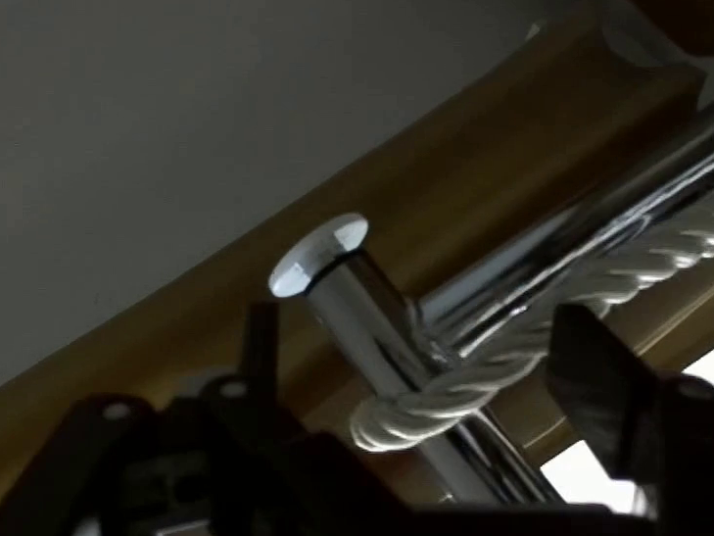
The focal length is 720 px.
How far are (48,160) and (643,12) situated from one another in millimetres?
996

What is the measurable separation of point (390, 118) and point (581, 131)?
12.38 inches

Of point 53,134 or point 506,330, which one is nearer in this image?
point 506,330

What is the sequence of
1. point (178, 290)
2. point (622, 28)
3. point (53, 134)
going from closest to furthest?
point (178, 290), point (53, 134), point (622, 28)

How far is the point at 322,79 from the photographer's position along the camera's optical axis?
1.272 metres

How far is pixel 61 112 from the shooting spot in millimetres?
1148

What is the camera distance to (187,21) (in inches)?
50.36

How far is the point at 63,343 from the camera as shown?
989mm

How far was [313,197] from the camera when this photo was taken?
1.029 m

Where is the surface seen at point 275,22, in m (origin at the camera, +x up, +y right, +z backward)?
(0.454, -0.151, -1.314)

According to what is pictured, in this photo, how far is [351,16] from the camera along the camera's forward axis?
4.439 feet

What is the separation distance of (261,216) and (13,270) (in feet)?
1.258

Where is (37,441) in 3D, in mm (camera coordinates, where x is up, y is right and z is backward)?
(-217, -398, -861)

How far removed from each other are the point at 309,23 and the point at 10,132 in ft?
1.868

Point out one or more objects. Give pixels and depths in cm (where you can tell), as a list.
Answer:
- top rod [367,322]: 21.1 cm
- rope [458,392]

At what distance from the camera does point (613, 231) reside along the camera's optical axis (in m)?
0.238

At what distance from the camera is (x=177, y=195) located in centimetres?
112.1

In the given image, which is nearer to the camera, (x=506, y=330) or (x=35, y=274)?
(x=506, y=330)
